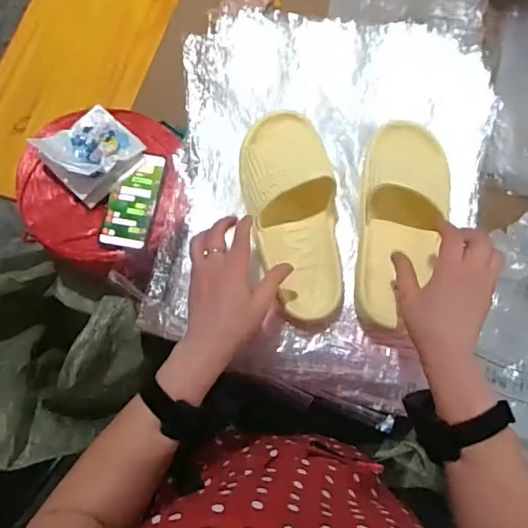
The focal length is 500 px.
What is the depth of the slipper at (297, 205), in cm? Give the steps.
Opposite edges: (269, 114), (322, 323)
Real size parallel to the image plane ≈ 25.5 cm
Apparent size = √((322 − 269)² + (323 − 114)²) = 216 px
Depth = focal length × real size / apparent size = 500 × 25.5 / 216 = 59.0 cm
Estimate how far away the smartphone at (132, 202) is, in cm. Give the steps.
Opposite edges: (145, 154), (121, 248)
Real size parallel to the image plane ≈ 15.3 cm
Apparent size = √((145 − 121)² + (248 − 154)²) = 97 px
Depth = focal length × real size / apparent size = 500 × 15.3 / 97 = 78.9 cm
